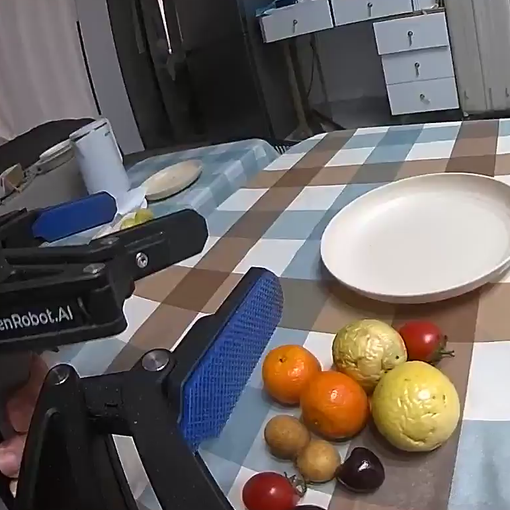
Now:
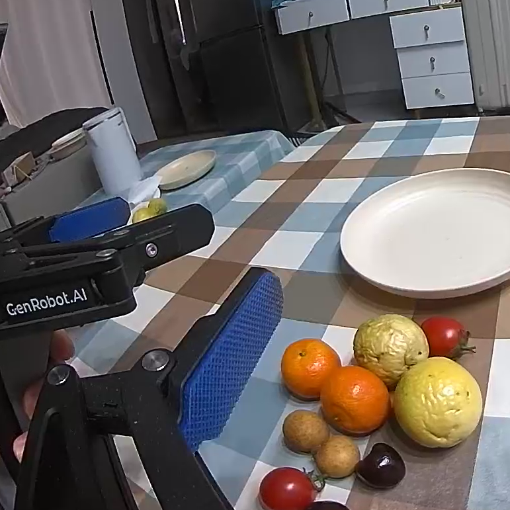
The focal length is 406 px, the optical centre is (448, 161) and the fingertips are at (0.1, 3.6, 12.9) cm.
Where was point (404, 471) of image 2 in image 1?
[384, 475]
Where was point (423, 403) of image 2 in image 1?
[399, 407]
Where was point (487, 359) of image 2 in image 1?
[466, 362]
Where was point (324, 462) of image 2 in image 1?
[305, 467]
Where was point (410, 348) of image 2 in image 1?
[387, 353]
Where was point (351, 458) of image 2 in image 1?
[331, 463]
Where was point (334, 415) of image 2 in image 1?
[314, 419]
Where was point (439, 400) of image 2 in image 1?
[415, 404]
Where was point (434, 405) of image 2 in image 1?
[410, 409]
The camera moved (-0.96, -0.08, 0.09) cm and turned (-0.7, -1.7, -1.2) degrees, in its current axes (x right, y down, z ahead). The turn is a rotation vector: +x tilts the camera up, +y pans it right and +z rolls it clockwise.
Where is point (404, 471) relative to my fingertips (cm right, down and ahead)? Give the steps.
Match in image 1: (384, 475)
Lens distortion: too large to triangulate
Depth by eye ≈ 17.3 cm
Right of the camera ≈ -2.4 cm
Down from the camera ≈ 17.0 cm
From the fingertips = (right, down, depth) - fingertips = (-2.4, 17.0, 17.3) - (0.1, 3.6, 12.9) = (-2.5, 13.4, 4.4) cm
If I closed now, would that point be between the fingertips? no
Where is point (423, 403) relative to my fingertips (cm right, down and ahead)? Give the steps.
Match in image 1: (399, 407)
Lens distortion: too large to triangulate
Depth by eye ≈ 18.4 cm
Right of the camera ≈ -1.3 cm
Down from the camera ≈ 12.6 cm
From the fingertips = (right, down, depth) - fingertips = (-1.3, 12.6, 18.4) - (0.1, 3.6, 12.9) = (-1.4, 9.0, 5.5) cm
If I closed now, would that point be between the fingertips? no
